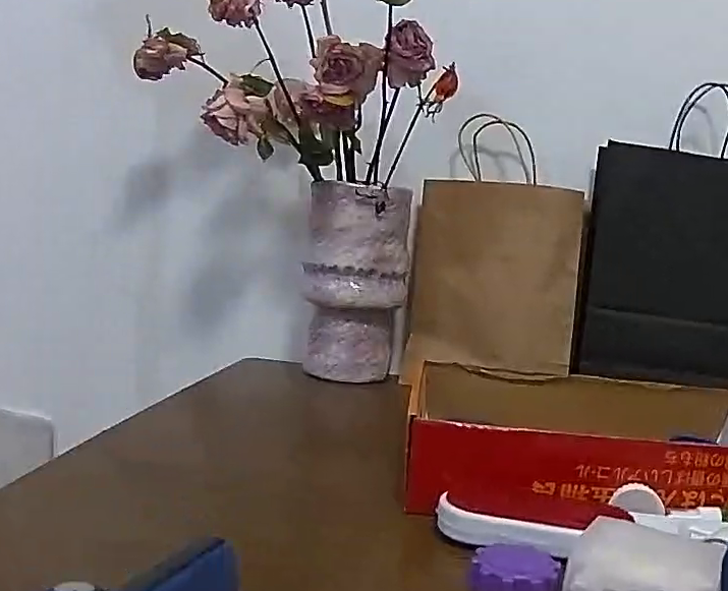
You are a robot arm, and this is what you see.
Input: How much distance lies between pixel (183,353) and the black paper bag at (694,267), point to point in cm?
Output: 71.6
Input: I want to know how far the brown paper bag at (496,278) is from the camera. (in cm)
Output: 92.6
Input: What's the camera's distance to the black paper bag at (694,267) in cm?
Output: 83.1
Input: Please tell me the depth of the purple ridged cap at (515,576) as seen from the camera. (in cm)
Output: 40.2
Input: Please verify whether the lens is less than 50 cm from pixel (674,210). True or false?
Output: False
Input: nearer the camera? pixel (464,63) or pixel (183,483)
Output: pixel (183,483)
